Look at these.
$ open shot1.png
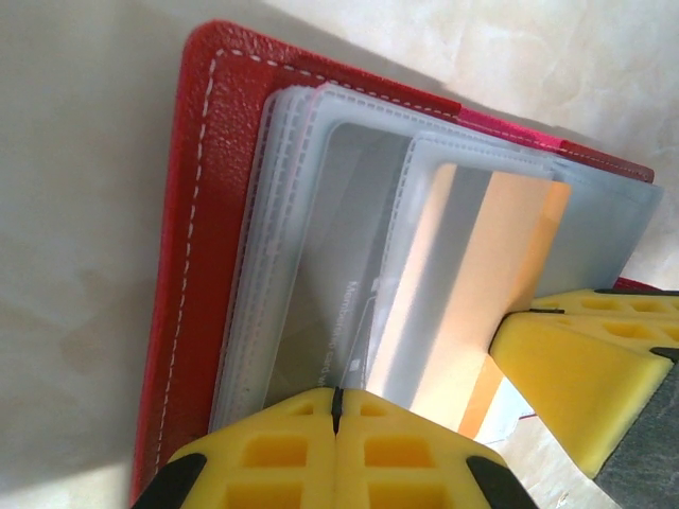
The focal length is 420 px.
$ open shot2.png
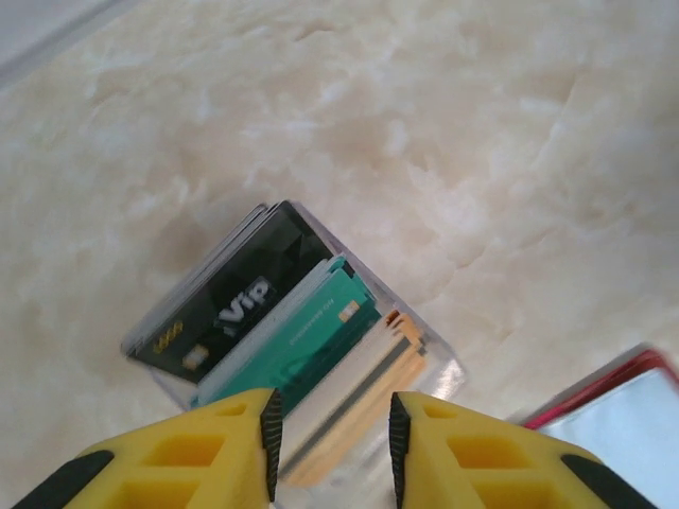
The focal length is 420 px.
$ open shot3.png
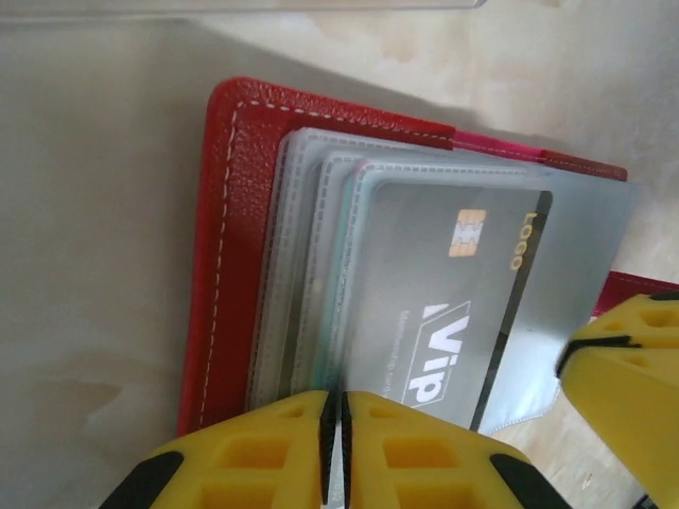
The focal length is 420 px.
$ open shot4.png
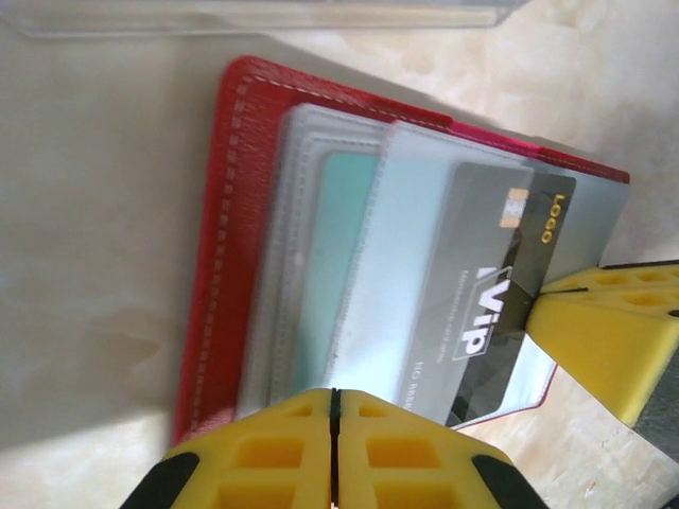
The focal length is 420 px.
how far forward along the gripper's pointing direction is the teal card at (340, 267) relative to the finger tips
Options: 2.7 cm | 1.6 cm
1.6 cm
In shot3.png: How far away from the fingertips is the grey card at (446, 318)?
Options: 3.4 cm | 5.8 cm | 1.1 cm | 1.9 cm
3.4 cm
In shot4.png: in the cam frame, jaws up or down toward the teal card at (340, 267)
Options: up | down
up
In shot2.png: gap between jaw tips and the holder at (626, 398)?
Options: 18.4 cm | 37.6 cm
18.4 cm
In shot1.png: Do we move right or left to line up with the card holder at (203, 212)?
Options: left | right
left
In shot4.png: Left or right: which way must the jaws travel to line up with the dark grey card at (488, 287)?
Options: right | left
right
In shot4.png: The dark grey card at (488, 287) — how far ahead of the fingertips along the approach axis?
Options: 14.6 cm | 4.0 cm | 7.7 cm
4.0 cm
